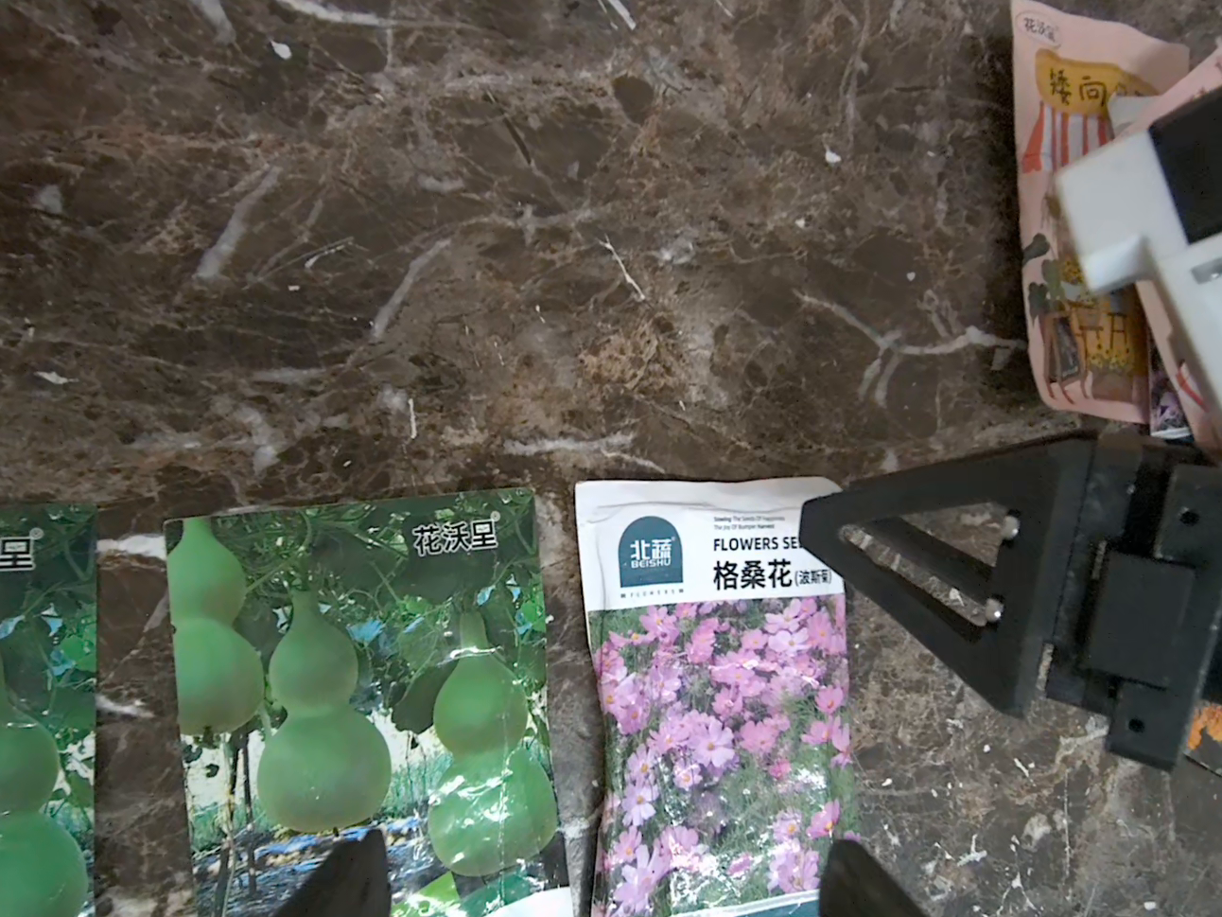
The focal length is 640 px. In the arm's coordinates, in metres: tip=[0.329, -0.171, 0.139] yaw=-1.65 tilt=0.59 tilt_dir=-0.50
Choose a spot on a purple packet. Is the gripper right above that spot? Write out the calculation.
Purple packet: pixel (719, 736)
Where the gripper would land: (496, 702)
Error right in the image ≈ 0.082 m
Error up in the image ≈ -0.017 m
Image right, in the arm's axes = (cos(yaw), sin(yaw)) = (cos(-1.65), sin(-1.65)) = (-0.079, -0.997)
Image up, in the arm's axes = (-sin(yaw), cos(yaw)) = (0.997, -0.079)
Move = error right × image right + error up × image up = 0.082 × (-0.079, -0.997) + (-0.017) × (0.997, -0.079) = (-0.023, -0.080) m
Goal = tip + move = (0.329, -0.171) + (-0.023, -0.080) = (0.306, -0.251) m
Length of the move = √((-0.023)² + (-0.080)²) = 0.083 m
Lined up (within 0.02 m)? 0.083 ≥ 0.02, so no
